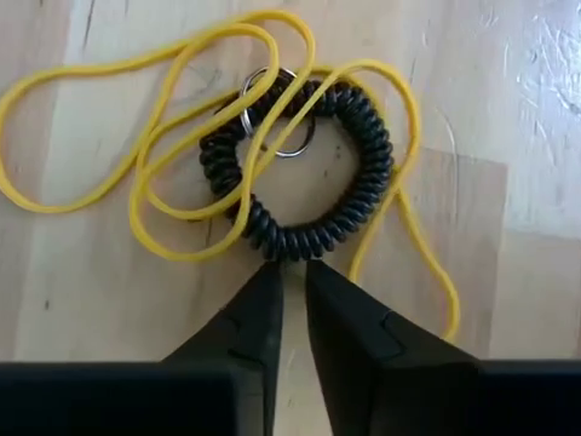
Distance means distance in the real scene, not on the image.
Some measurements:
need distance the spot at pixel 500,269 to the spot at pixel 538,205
2.5 cm
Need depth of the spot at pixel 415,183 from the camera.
13.4 cm
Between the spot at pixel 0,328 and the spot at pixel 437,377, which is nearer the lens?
The spot at pixel 437,377
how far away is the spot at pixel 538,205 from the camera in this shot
14.0 cm
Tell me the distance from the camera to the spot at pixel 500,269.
14.7 cm
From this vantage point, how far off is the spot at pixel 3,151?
10.7 cm
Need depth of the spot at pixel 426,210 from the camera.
13.5 cm
